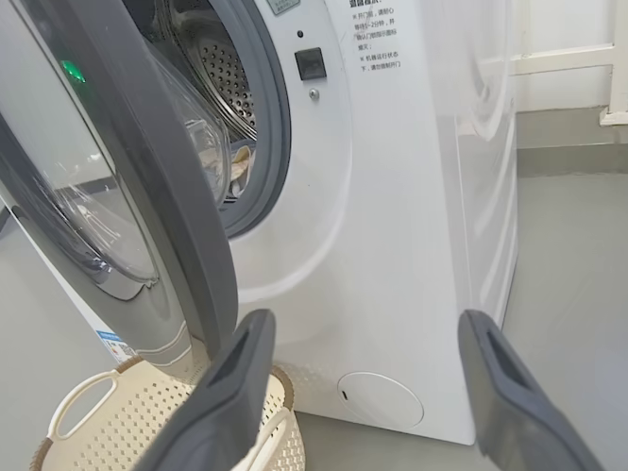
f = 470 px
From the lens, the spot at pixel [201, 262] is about 25.2 centimetres away.
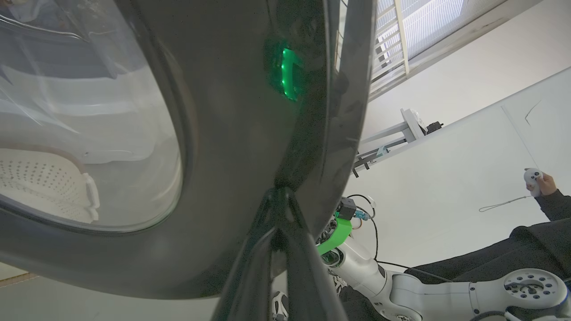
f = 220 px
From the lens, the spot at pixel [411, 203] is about 133.0 centimetres away.
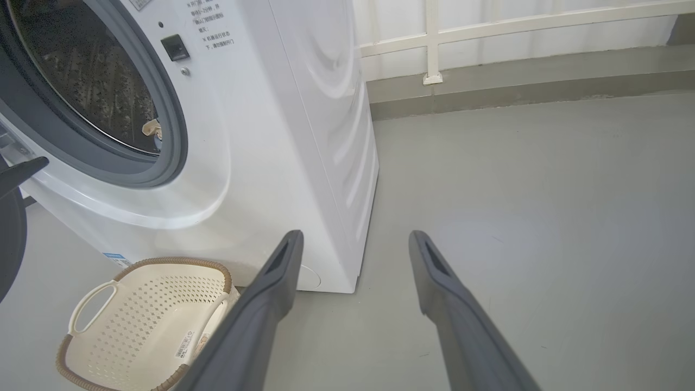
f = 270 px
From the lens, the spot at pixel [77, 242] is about 82.4 centimetres away.
